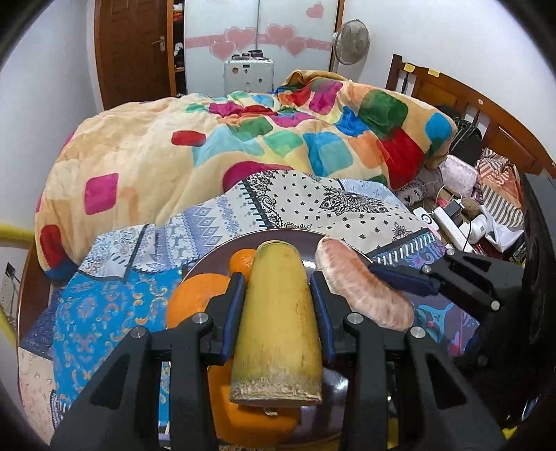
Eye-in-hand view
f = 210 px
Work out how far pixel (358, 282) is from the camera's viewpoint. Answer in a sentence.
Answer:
The range from the camera to pixel (358, 282) is 13.8 centimeters.
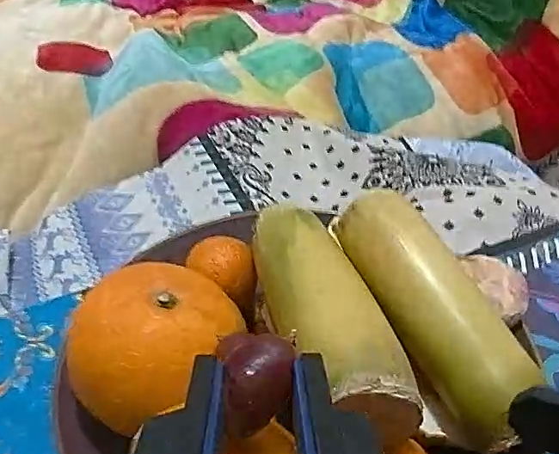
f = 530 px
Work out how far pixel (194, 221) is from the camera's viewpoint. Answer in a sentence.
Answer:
The range from the camera to pixel (194, 221) is 36.1 centimeters.
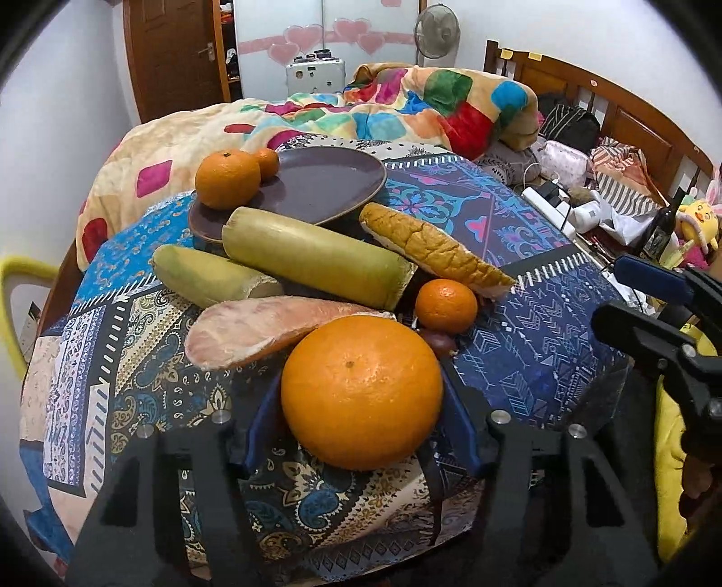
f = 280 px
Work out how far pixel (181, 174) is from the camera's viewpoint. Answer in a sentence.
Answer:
The range from the camera to pixel (181, 174) is 42.2 centimeters.
